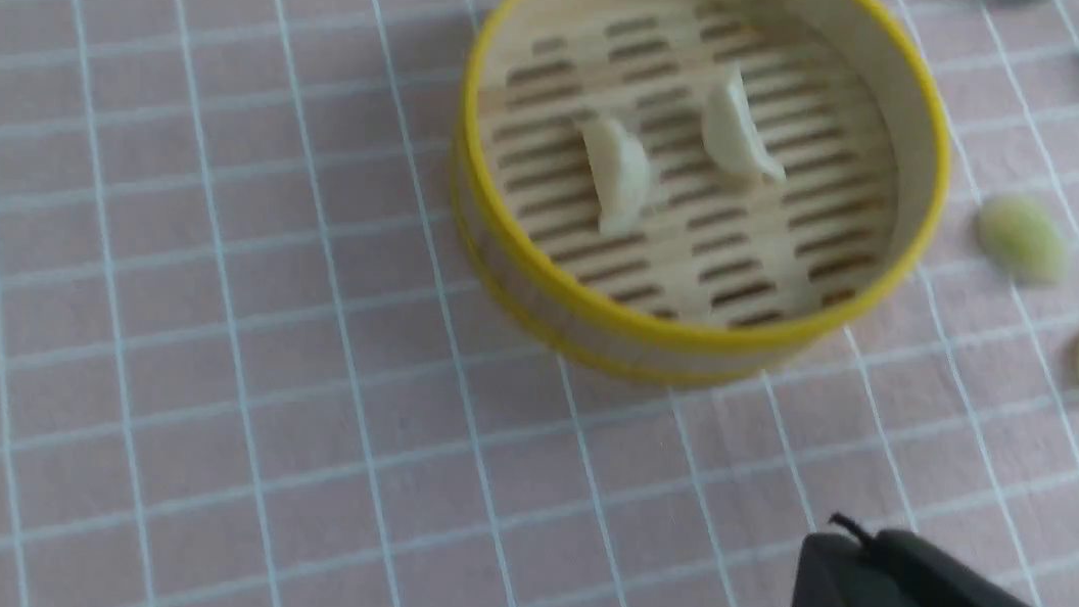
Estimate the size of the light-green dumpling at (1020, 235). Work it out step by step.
Actual size ≈ 5.8 cm
Endpoints: (986, 201), (1062, 277)
Apparent size = sqrt((1062 - 986)^2 + (277 - 201)^2) = 107 px
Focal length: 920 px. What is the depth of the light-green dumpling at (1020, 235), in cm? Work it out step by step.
Depth = focal length * actual size / apparent size = 920 * 5.8 / 107 = 49.9 cm
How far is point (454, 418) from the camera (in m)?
0.43
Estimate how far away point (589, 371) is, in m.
0.45
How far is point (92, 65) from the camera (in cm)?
46.5
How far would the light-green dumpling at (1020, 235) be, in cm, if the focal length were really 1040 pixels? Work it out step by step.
Depth = focal length * actual size / apparent size = 1040 * 5.8 / 107 = 56.4 cm
